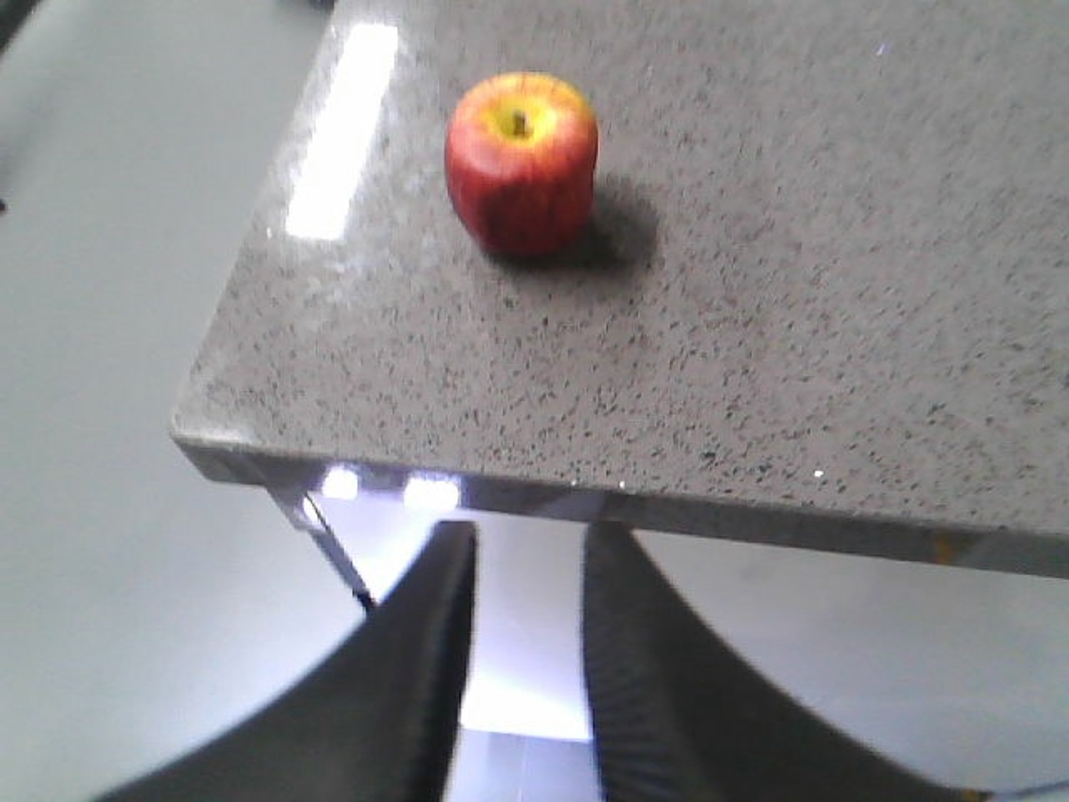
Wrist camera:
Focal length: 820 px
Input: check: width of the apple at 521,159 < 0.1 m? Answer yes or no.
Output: yes
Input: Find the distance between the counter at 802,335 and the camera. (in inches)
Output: 13.7 in
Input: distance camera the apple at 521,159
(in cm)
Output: 32.0 cm
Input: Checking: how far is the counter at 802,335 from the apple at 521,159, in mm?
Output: 139 mm
